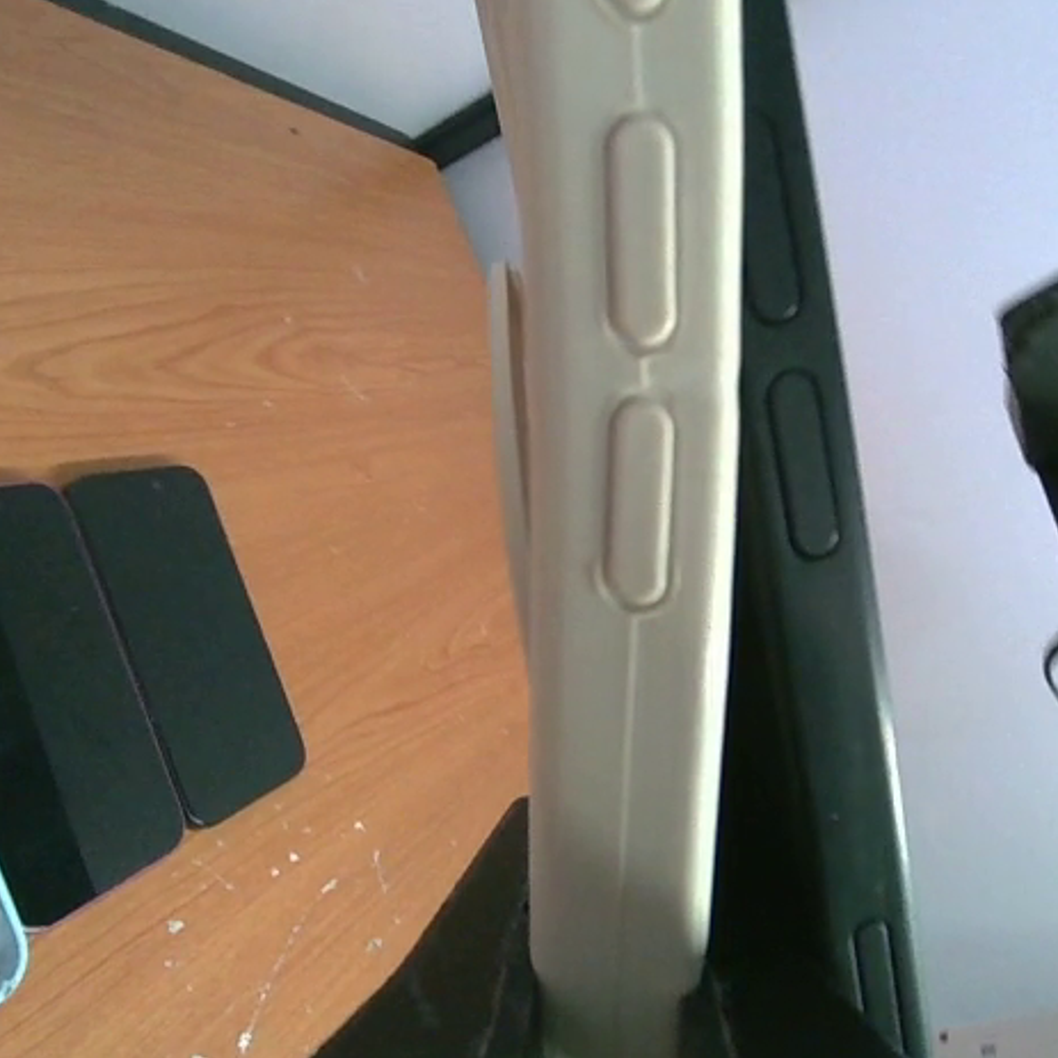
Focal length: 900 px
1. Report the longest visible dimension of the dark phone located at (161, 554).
14.5 centimeters
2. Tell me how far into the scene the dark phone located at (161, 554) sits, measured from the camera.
36.7 centimeters
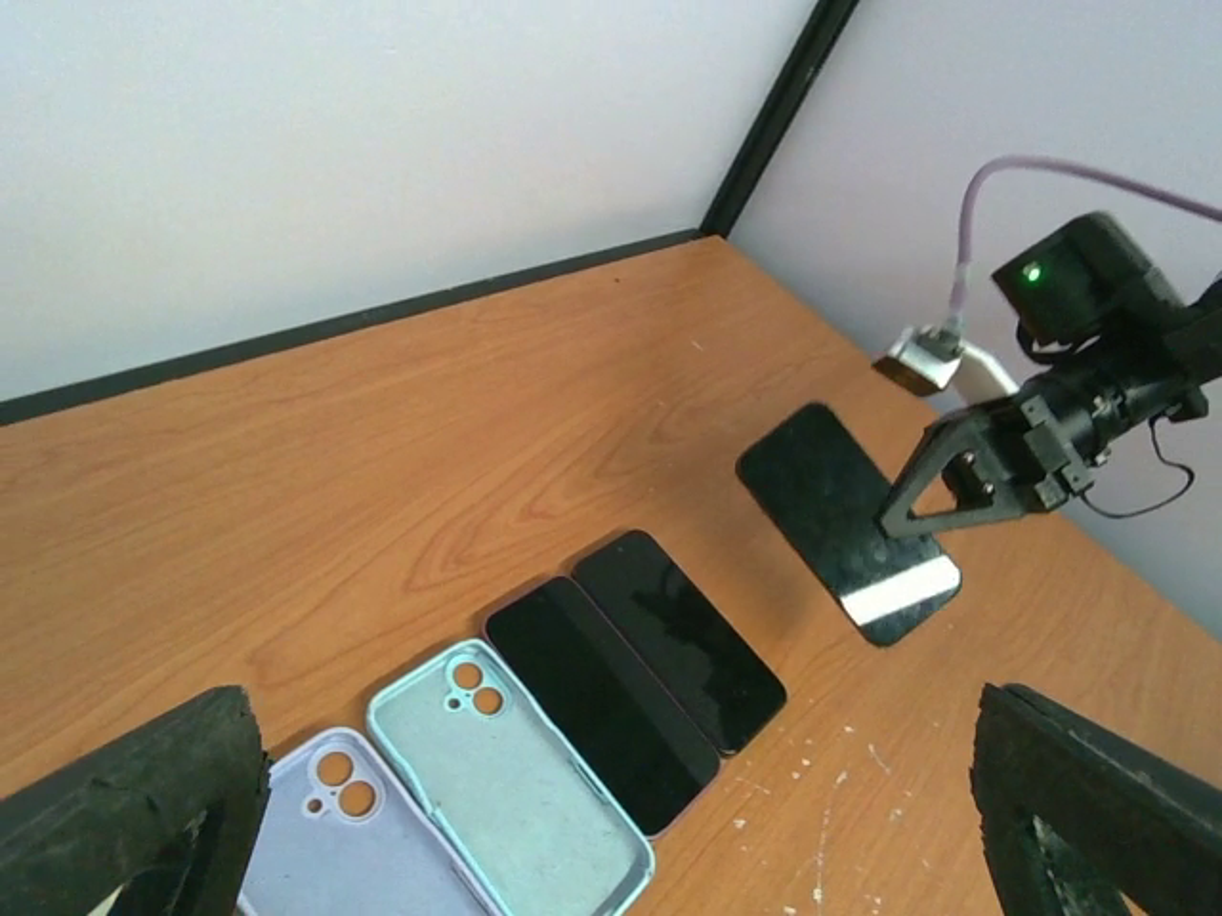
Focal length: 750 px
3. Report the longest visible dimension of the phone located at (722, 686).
14.3 centimeters
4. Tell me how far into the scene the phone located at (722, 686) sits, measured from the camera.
44.8 centimeters
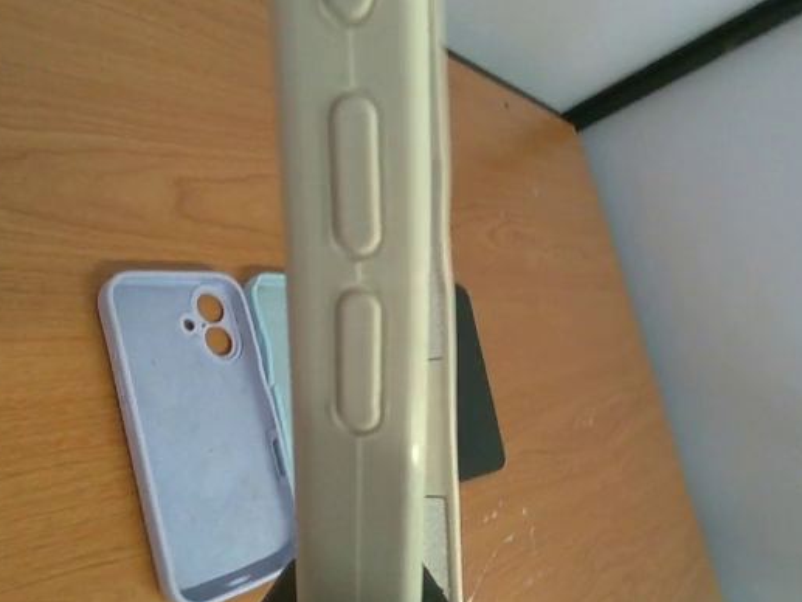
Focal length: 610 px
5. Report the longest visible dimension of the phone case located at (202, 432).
15.2 centimeters
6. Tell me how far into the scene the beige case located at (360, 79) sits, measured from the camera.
4.6 centimeters
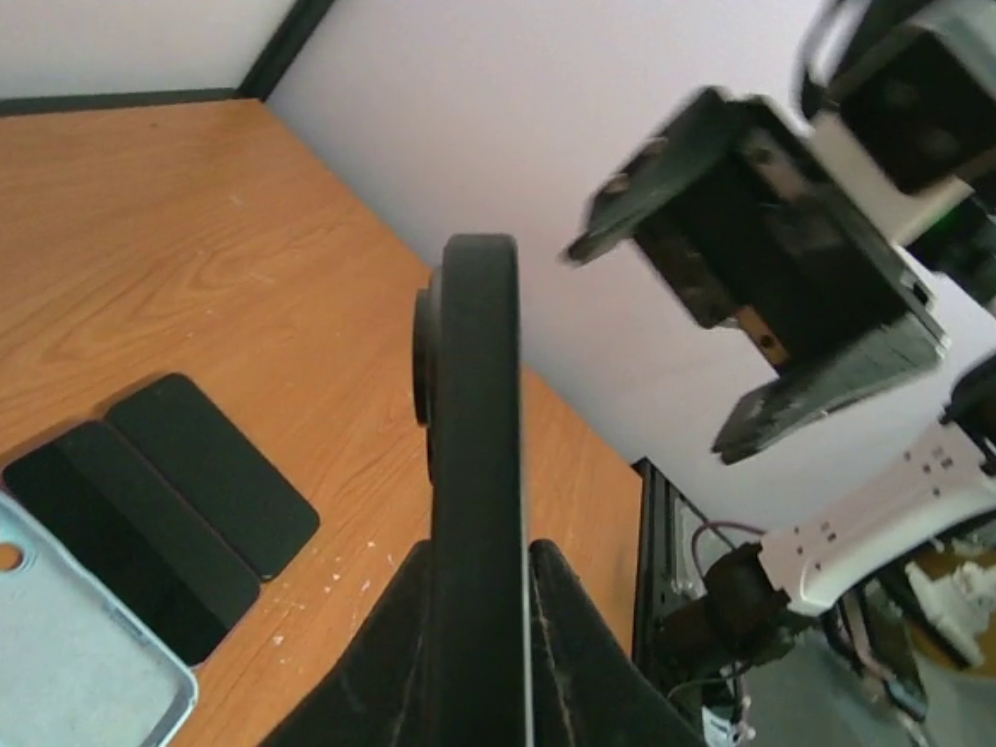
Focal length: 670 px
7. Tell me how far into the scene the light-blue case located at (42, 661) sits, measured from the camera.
30.3 centimeters
